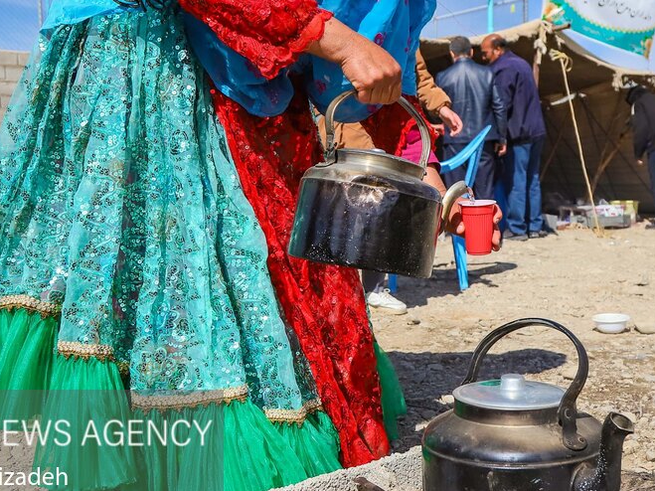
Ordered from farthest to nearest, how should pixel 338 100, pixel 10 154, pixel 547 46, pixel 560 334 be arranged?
pixel 547 46, pixel 560 334, pixel 10 154, pixel 338 100

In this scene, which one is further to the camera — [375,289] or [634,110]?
[634,110]

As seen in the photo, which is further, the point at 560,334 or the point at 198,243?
the point at 560,334

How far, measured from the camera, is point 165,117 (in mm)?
1980

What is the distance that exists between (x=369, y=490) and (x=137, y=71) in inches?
46.6

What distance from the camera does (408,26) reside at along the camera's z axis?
2115 mm

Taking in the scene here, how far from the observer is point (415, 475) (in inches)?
79.0

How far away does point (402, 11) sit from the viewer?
2030 mm

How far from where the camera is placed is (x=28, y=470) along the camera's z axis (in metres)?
2.47

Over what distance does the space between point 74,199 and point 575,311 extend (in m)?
3.56

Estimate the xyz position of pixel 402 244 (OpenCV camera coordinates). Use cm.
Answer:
(17, 0, 170)

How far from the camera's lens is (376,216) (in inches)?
65.4

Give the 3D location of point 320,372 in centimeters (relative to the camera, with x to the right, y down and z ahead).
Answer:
(-1, 33, 202)

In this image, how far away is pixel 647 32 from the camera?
398 inches

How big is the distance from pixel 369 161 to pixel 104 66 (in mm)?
749

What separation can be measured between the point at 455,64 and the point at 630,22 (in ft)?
12.9

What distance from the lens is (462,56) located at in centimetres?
755

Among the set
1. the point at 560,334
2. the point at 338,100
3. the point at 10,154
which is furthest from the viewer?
the point at 560,334

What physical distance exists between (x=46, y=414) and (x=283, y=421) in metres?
0.54

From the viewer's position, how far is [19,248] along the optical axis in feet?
6.64

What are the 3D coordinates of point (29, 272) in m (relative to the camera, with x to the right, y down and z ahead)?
(-0.73, 0.06, 1.98)

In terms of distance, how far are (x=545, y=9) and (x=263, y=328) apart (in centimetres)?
828
